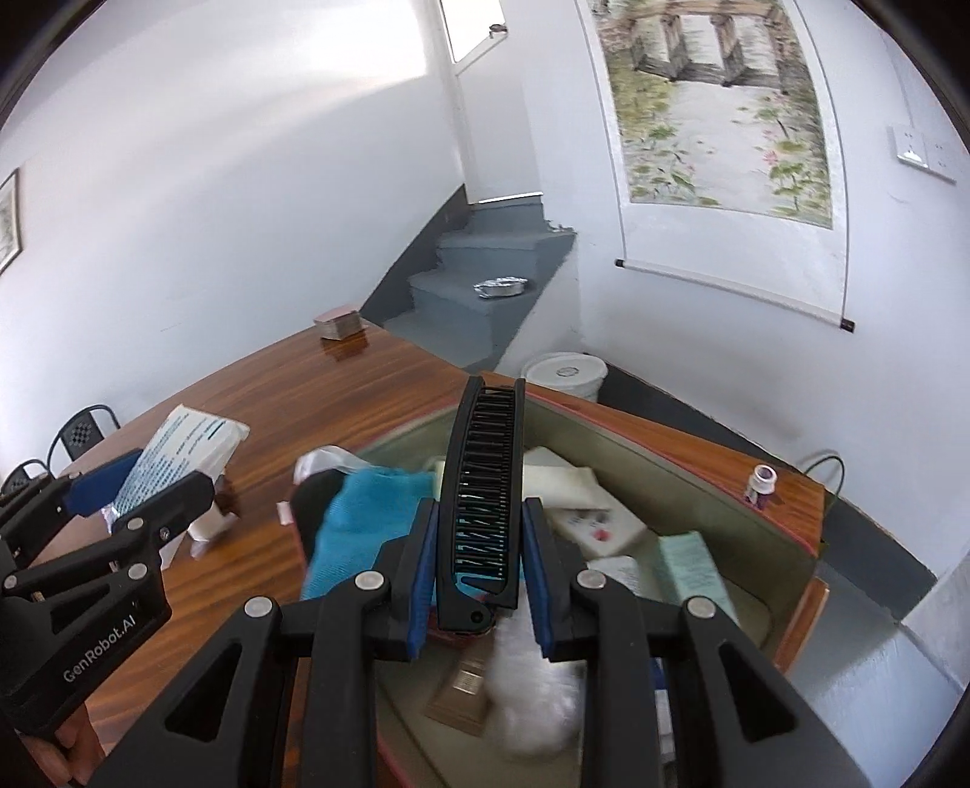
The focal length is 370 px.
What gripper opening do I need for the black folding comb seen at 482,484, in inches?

1.0 in

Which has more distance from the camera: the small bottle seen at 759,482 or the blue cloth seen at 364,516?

the small bottle

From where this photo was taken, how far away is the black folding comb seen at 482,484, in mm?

123 mm

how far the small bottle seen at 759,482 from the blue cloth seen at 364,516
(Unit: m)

0.615 m

